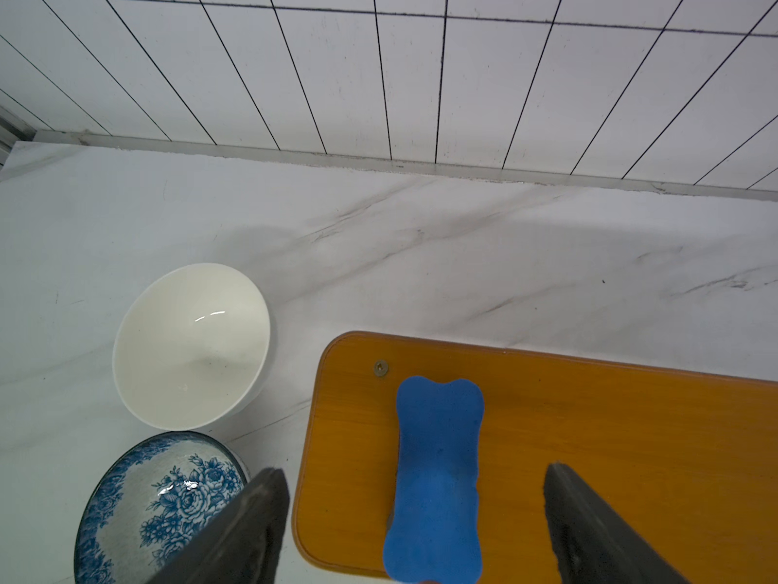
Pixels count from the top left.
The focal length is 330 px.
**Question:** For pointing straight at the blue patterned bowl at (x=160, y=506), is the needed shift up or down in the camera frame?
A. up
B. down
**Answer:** B. down

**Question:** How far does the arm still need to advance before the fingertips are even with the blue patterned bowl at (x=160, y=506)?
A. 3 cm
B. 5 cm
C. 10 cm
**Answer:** C. 10 cm

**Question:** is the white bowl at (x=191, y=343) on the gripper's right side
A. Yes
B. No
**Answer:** B. No

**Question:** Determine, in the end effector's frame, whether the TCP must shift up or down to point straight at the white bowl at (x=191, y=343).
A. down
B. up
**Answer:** A. down

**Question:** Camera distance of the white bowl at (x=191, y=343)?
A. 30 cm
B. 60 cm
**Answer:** A. 30 cm

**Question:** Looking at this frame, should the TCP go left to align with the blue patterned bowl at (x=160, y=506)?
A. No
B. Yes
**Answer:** B. Yes

